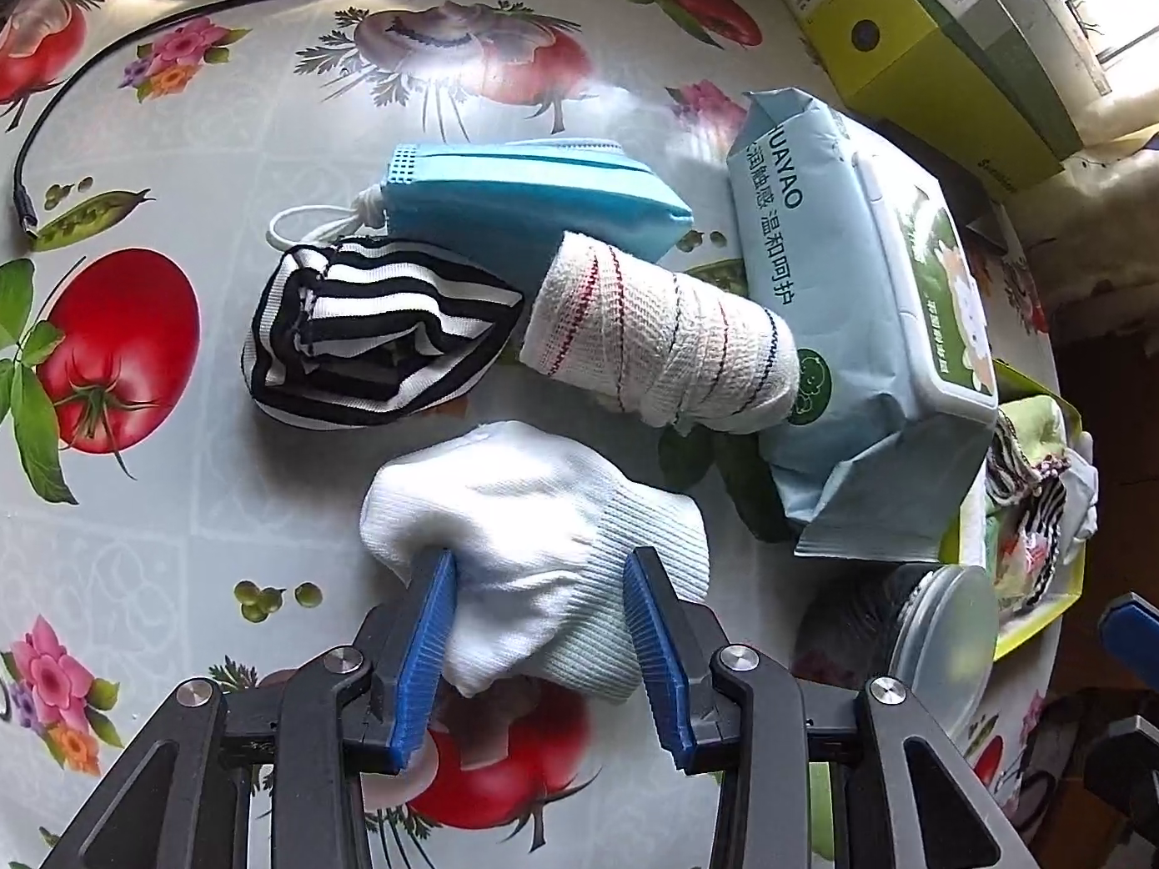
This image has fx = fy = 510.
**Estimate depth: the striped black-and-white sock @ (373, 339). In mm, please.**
117 millimetres.

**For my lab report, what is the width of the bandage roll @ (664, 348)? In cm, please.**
4.1 centimetres.

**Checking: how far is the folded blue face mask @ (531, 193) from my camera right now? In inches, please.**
4.8 inches.

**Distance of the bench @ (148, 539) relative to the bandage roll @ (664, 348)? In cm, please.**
15.3 centimetres.

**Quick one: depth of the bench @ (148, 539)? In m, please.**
0.116 metres.

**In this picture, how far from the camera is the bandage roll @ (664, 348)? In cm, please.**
12.1 centimetres.

